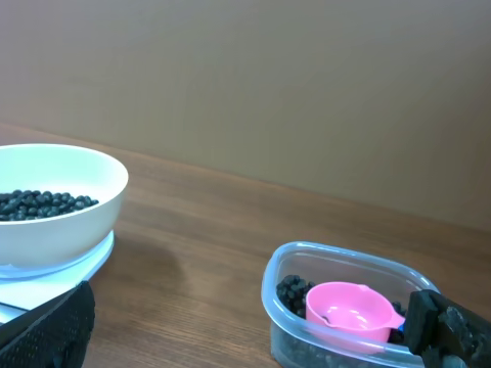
[request] Shift the hand to face the pink scoop: how much over and up or down? In cm, please. Count right and up as positive.
[reply] (+8.7, -16.4)
[request] How distant is the bowl seen at (39, 243) from the gripper fingertips? In cm, please.
[reply] 24.0
[request] How far forward, along the gripper's axis, is the pink scoop from the tips of the jaws? In cm, please.
[reply] 16.4
